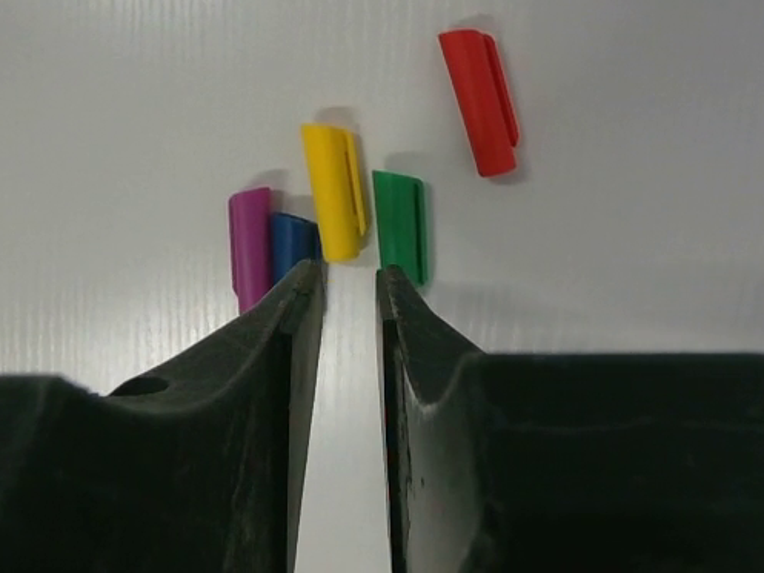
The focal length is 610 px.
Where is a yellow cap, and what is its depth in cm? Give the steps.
Location: (331, 148)
Opposite edges: (325, 125), (349, 259)
Size in the image = sqrt((349 - 325)**2 + (259 - 125)**2) = 136 px
Actual size ~ 4.0 cm
Depth = focal length * actual size / size in the image = 610 * 4.0 / 136 = 17.9 cm
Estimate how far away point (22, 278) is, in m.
0.208
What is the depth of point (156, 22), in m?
0.187
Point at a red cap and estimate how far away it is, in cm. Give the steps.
Location: (471, 52)
Opposite edges: (464, 30), (505, 171)
Size in the image = sqrt((505 - 464)**2 + (171 - 30)**2) = 147 px
Actual size ~ 4.0 cm
Depth = focal length * actual size / size in the image = 610 * 4.0 / 147 = 16.6 cm
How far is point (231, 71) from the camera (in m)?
0.185
